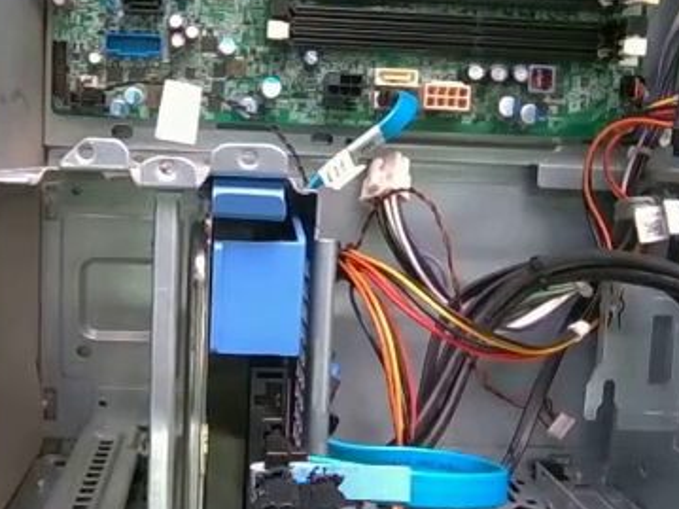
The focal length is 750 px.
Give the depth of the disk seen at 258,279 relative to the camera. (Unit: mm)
I'd say 174 mm.
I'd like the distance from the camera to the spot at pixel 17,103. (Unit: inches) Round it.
Looks like 10 in.
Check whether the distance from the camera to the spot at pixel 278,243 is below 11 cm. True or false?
False
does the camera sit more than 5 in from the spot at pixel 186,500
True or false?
True
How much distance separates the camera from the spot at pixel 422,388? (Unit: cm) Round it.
Depth: 29 cm.
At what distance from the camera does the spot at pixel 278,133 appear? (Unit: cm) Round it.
Estimated at 32 cm.
